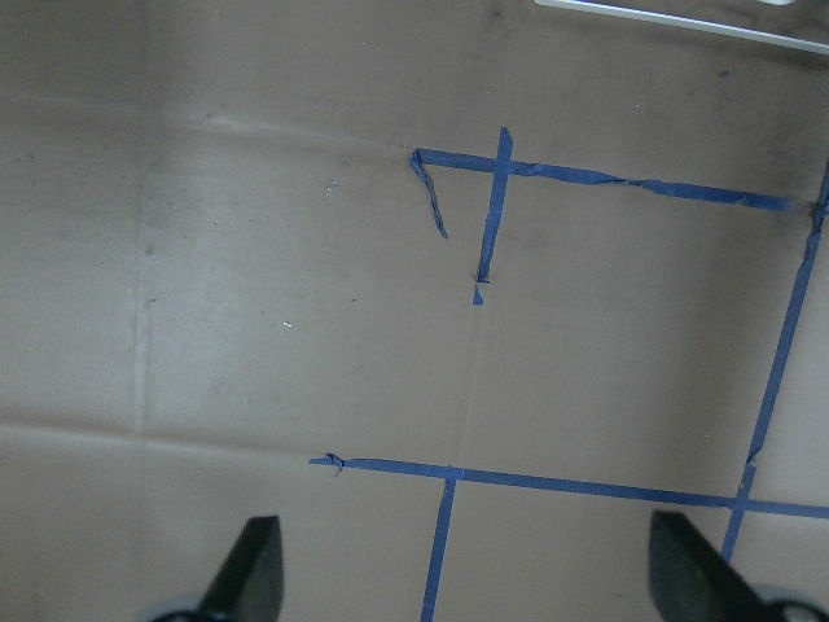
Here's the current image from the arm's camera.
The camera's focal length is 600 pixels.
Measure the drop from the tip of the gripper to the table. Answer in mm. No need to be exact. About 296mm
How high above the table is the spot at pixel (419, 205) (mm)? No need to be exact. About 0mm
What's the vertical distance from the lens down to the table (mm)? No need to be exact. About 439mm
